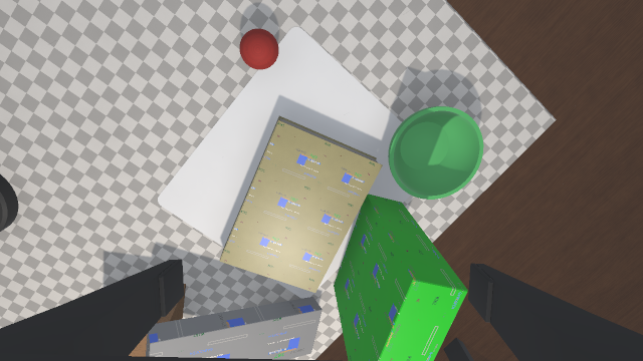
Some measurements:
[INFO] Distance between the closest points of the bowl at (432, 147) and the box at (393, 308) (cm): 2.4
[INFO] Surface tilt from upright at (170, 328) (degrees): 0
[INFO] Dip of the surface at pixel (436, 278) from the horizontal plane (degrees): 90
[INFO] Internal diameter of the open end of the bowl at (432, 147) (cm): 9.8
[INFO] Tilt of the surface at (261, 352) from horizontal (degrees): 24
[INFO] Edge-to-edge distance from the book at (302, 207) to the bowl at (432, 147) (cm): 0.7
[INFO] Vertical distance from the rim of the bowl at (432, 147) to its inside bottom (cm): 3.8
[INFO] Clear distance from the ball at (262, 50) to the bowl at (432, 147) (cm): 14.8
